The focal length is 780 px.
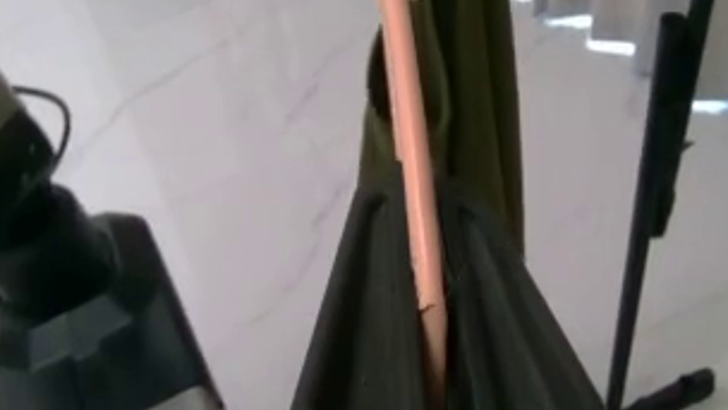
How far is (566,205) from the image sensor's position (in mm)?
1635

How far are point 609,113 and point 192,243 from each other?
3.249ft

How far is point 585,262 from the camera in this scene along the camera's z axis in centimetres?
151.5

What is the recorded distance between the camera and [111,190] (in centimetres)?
182.5

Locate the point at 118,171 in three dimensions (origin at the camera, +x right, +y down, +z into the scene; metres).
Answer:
(-0.596, -0.081, 1.876)

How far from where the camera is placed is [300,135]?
1.870m

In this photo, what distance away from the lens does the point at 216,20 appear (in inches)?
91.68

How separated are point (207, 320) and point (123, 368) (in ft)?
3.232

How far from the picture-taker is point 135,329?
54.5cm

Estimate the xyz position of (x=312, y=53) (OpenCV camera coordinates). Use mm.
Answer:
(-142, -408, 2115)

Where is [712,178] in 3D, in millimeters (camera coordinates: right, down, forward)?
(721, -54, 1623)

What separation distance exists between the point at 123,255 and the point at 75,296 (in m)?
0.052

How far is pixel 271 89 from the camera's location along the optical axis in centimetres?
202.4

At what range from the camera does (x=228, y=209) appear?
1.715 metres

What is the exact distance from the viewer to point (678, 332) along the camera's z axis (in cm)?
137.2

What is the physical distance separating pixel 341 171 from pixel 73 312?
1220 millimetres

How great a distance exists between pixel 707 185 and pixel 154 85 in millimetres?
1413
